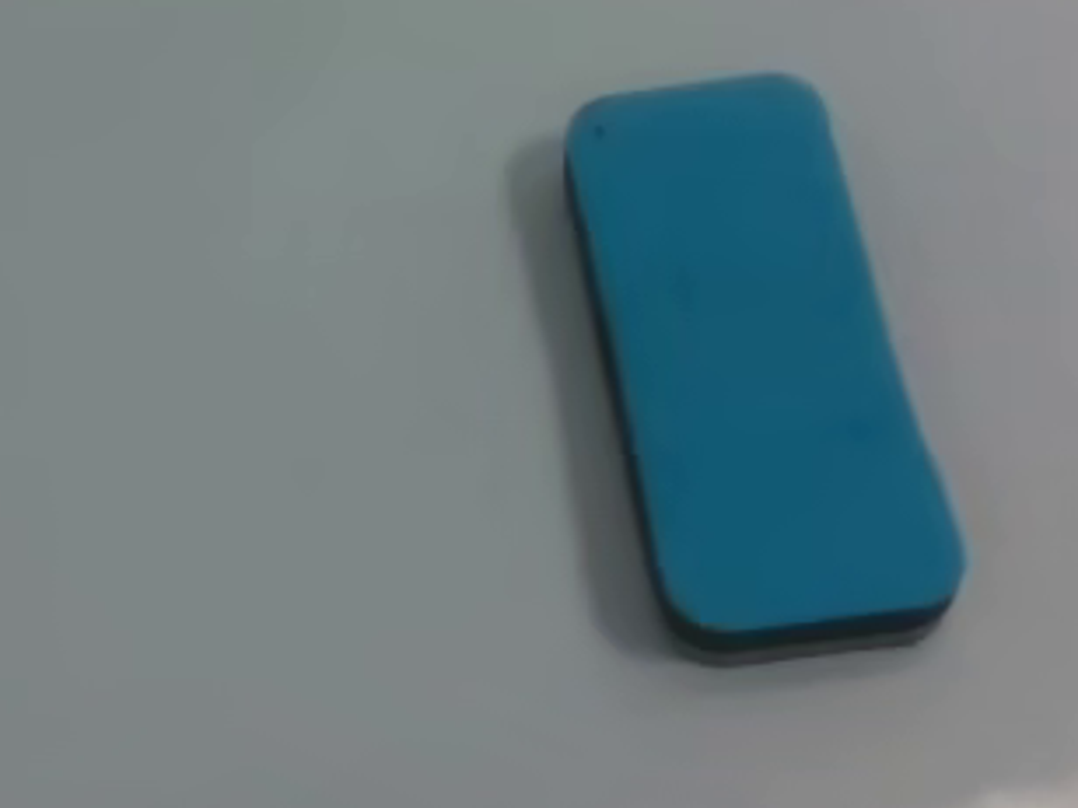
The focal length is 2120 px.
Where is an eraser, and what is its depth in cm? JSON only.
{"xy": [764, 362], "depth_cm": 38.9}
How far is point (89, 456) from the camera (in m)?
0.404
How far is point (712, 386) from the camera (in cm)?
38.8
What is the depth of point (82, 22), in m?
0.441
